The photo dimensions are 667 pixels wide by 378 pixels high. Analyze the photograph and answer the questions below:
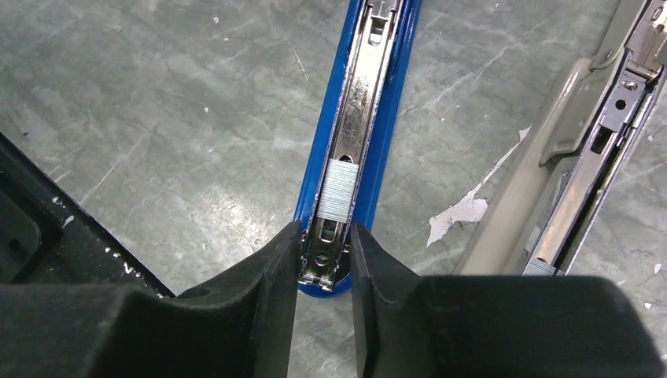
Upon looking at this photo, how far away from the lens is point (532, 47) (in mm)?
156

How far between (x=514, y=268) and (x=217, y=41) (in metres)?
0.17

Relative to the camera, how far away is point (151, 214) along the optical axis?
0.561 ft

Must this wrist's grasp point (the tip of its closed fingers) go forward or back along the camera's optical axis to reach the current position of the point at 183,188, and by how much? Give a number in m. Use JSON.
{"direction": "forward", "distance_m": 0.020}

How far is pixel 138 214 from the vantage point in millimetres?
172

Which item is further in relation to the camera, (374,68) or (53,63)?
(53,63)

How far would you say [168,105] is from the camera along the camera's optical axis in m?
0.17

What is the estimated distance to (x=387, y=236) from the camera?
16.2cm

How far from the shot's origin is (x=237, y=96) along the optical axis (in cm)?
16.7

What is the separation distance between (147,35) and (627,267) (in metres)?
0.26

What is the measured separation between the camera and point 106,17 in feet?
0.56

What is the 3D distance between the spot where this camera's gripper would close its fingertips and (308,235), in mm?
10

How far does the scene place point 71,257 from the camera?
0.17m

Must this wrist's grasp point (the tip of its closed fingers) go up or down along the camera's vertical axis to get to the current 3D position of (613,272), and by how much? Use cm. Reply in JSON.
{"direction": "down", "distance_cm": 2.0}

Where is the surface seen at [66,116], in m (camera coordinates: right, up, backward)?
(-0.141, 0.037, -0.174)

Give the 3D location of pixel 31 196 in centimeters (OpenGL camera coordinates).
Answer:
(-15.9, -0.5, -17.4)

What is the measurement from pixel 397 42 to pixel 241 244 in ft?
0.39

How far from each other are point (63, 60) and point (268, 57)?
4.27 inches

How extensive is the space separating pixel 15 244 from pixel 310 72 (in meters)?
0.17

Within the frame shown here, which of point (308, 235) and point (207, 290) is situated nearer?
point (207, 290)

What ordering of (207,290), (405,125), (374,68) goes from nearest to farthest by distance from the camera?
(207,290)
(374,68)
(405,125)

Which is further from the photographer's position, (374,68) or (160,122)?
(160,122)

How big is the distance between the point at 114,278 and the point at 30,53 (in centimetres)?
12.5

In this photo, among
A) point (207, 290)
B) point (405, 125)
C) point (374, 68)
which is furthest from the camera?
point (405, 125)

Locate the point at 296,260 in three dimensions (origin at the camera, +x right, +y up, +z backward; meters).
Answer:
(-0.017, -0.029, -0.134)

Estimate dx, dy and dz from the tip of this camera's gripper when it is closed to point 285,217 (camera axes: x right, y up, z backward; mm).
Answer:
(-21, 4, -17)

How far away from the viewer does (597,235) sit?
0.508ft
